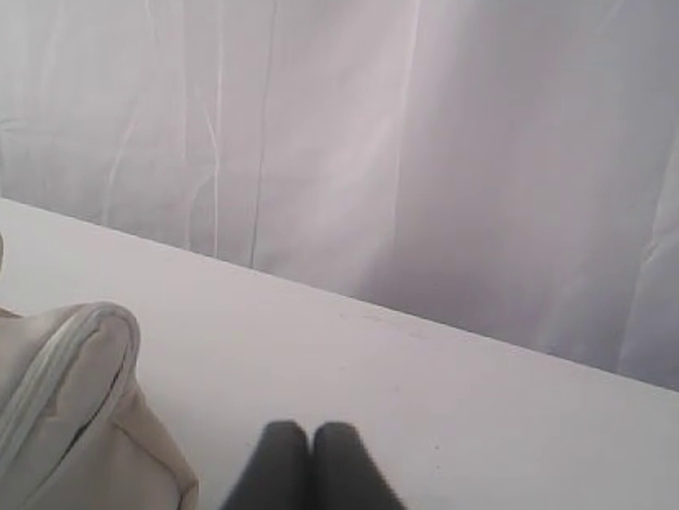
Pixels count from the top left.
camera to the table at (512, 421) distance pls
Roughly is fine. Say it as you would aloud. sixty-seven centimetres
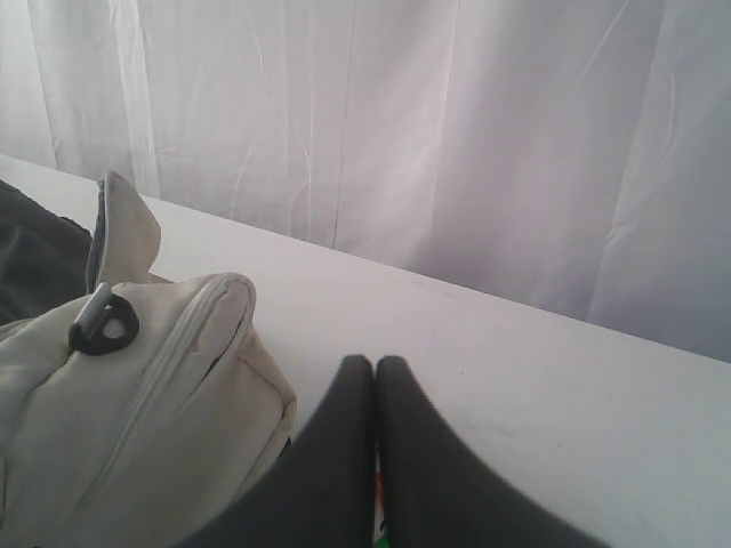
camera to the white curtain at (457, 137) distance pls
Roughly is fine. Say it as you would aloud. seventy-eight centimetres
